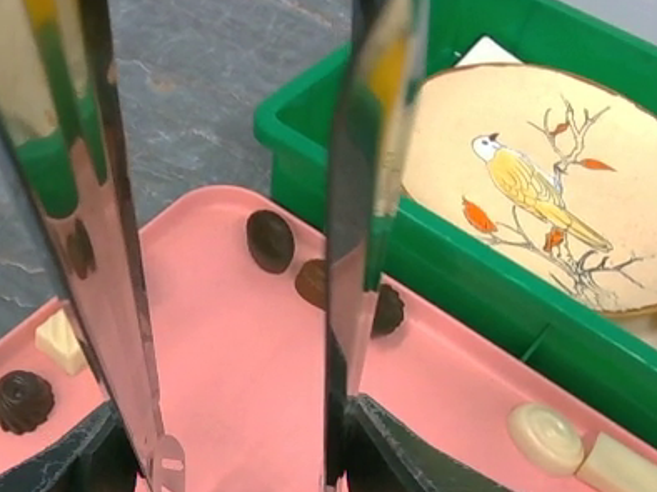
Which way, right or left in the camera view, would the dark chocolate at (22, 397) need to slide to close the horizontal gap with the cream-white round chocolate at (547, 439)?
right
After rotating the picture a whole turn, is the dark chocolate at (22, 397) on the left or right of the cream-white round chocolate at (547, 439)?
left
